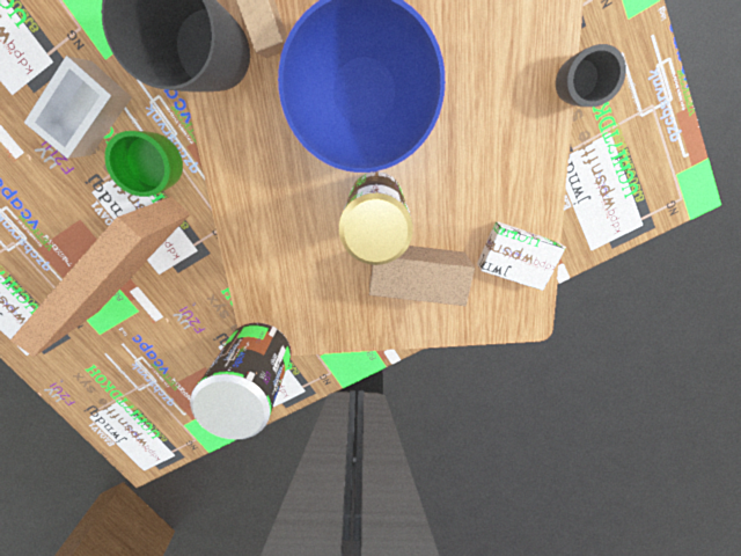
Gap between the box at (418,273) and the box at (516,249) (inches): 0.6 inches
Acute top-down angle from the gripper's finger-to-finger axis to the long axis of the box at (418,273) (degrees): 4 deg
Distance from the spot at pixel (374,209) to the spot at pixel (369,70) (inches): 6.5 inches
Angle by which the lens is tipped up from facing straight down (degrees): 21 deg
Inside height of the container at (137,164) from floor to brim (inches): 1.0 inches
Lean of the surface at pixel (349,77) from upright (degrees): 90 deg
